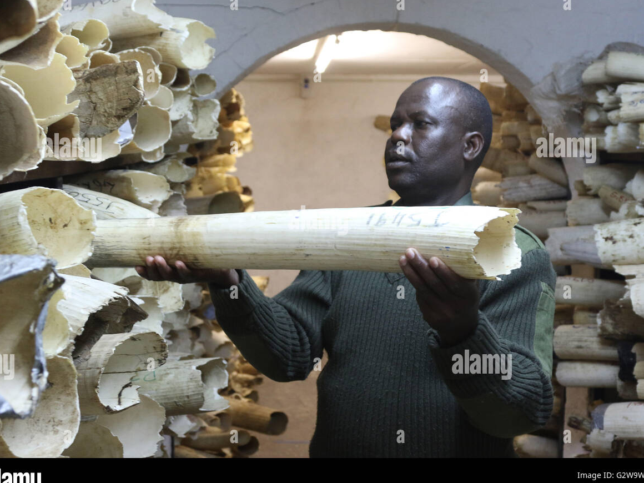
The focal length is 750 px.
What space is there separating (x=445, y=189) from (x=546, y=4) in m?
2.28

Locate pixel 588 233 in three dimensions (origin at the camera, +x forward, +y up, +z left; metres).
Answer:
(4.38, 0.05, -1.55)

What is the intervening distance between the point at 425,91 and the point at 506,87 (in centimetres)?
375

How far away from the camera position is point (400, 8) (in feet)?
12.9

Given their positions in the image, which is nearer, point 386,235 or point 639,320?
point 386,235

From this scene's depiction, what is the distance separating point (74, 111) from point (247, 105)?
24.1 ft

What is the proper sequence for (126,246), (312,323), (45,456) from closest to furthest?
1. (45,456)
2. (126,246)
3. (312,323)

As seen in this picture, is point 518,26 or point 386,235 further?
point 518,26

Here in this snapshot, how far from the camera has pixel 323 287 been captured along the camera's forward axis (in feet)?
7.70

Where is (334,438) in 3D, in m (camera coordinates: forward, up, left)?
(2.14, -0.56, -0.04)

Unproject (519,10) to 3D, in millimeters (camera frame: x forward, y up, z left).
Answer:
(4007, 1228, -1048)

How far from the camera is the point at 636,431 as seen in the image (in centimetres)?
339

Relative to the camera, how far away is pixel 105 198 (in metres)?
2.33

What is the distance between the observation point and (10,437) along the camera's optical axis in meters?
1.22

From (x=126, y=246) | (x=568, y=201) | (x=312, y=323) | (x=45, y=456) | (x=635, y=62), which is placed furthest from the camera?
(x=568, y=201)

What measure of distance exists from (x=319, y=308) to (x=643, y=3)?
9.09ft

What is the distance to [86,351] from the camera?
147 centimetres

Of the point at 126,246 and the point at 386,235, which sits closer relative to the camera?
the point at 386,235

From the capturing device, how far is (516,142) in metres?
5.62

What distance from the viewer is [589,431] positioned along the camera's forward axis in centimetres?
415

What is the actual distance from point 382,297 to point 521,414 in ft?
1.79

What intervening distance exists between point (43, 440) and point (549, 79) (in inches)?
135

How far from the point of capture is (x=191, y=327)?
4.58 meters
